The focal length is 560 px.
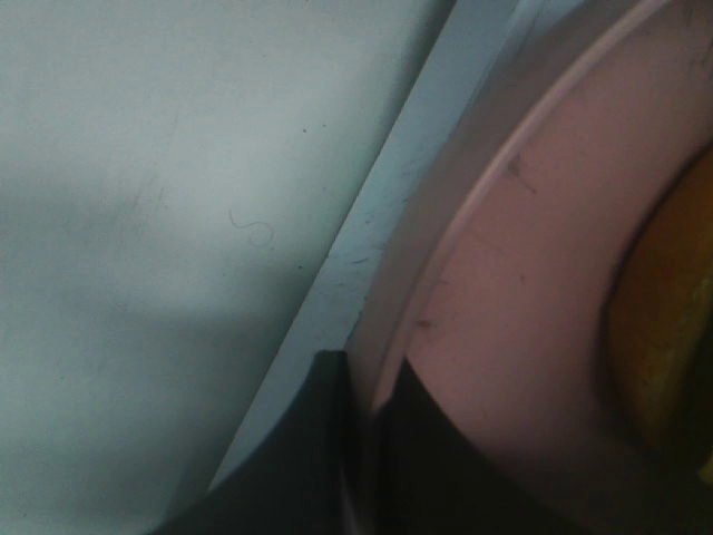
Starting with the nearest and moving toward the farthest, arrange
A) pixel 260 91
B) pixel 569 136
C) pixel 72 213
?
1. pixel 569 136
2. pixel 72 213
3. pixel 260 91

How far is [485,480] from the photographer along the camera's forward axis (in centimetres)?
7.1

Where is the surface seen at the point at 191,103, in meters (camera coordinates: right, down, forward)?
(-0.046, -0.040, 0.156)

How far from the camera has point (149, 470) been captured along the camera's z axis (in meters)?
0.181

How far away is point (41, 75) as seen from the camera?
0.441ft

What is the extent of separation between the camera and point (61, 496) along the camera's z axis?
166 millimetres

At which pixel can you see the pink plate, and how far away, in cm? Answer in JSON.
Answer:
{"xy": [535, 279], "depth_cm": 12.7}

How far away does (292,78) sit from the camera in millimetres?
172

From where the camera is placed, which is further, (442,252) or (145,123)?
(145,123)

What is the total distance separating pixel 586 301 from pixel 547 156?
0.138 feet

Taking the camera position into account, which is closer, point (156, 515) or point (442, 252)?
point (442, 252)

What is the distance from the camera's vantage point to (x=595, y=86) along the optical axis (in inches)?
4.32

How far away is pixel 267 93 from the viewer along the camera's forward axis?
16.8cm

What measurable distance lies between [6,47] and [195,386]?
109mm

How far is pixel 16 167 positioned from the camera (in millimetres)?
136

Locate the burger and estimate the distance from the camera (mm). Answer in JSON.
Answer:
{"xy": [662, 334], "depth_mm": 128}

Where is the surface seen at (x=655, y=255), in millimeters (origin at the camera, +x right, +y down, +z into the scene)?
(70, 2, 131)

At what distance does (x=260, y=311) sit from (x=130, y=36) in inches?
3.62

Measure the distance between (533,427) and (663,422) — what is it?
30mm
